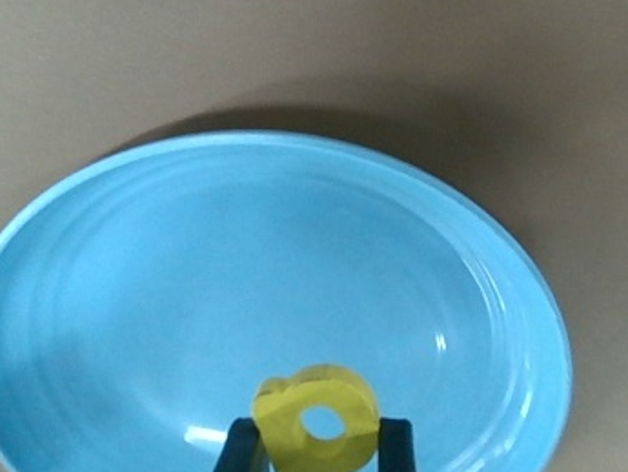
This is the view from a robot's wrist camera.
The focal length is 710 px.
- The round medium-blue plate at column 142, row 296 to the spot at pixel column 213, row 354, how far? Give it in centimetres. Leave out the unit.
= 3.3
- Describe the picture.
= Dark gripper fingers hold a yellow object with a round hole over a shiny light-blue plate on a plain greyish-brown surface.
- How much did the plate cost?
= Can't tell from the photo.
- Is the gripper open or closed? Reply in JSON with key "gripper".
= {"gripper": "closed around an object"}
- What distance is the spot at pixel column 435, row 460 from the camera at? Give it in centimetres. Leave out the unit.
= 26.8
- Tell me how far into the scene the round medium-blue plate at column 142, row 296 sits, measured from the camera. Give it in centimetres. Leave out the unit.
= 24.0
